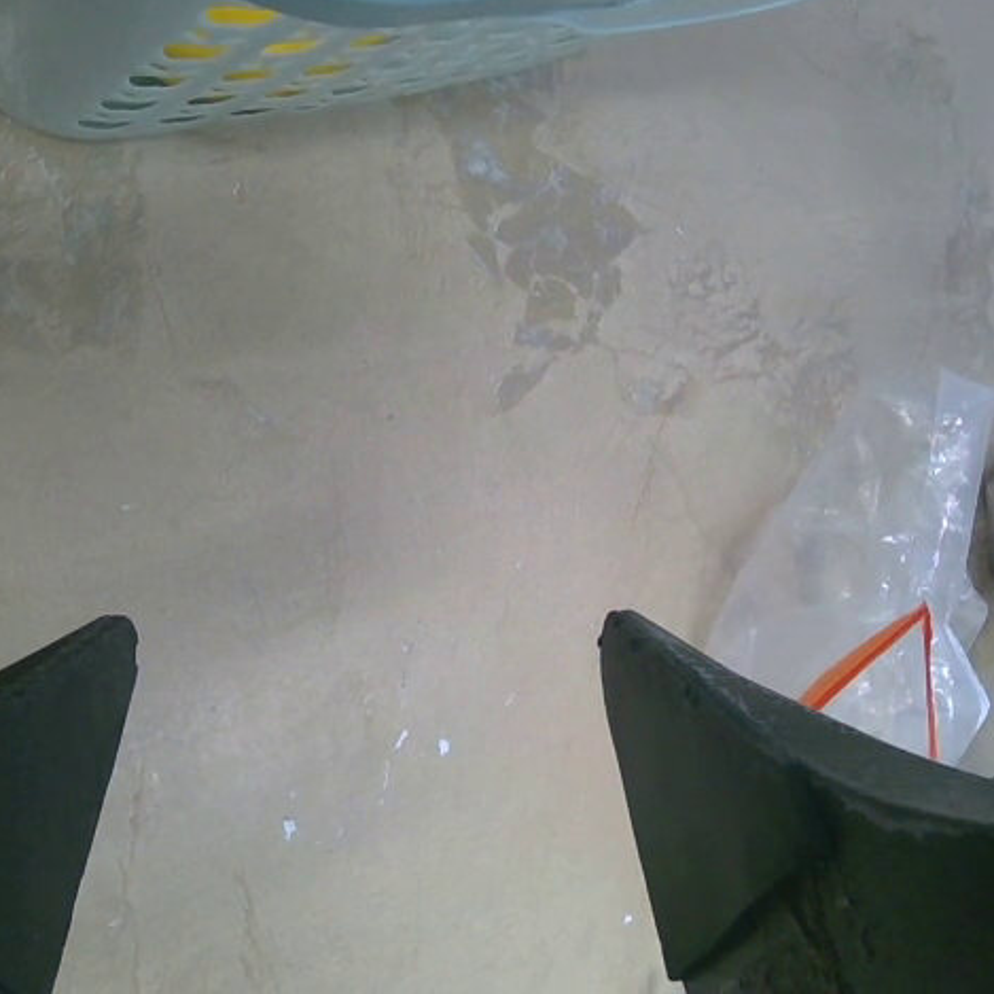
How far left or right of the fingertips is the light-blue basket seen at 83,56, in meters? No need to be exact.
Best guess: 0.06 m left.
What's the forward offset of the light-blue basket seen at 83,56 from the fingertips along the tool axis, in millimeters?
105 mm along the approach axis.
